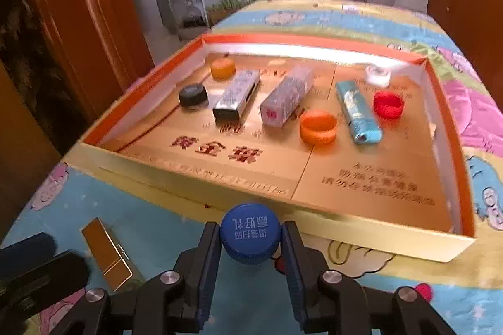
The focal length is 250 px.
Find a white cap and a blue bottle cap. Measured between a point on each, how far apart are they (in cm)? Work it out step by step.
White cap: pixel (376, 75), depth ≈ 23.5 cm
Blue bottle cap: pixel (250, 238), depth ≈ 11.4 cm
Difference in the image plane ≈ 18.5 cm
Depth difference = 23.5 - 11.4 = 12.1 cm
Total distance = √(difference in the image plane² + depth difference²) = √(18.5² + 12.1²) = 22.1 cm
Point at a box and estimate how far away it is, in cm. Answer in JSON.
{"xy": [106, 253], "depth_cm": 13.7}
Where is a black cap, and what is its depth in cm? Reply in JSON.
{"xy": [192, 96], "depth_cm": 24.9}
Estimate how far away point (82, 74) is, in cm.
26.2
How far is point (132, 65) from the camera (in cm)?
32.8
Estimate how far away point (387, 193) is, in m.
0.145
